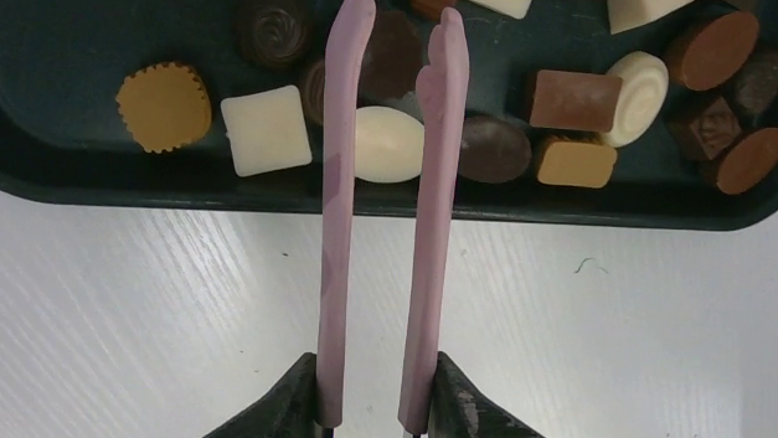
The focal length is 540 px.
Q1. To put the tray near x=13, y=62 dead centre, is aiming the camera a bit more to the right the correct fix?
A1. no

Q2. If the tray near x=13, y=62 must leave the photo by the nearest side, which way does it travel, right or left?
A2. left

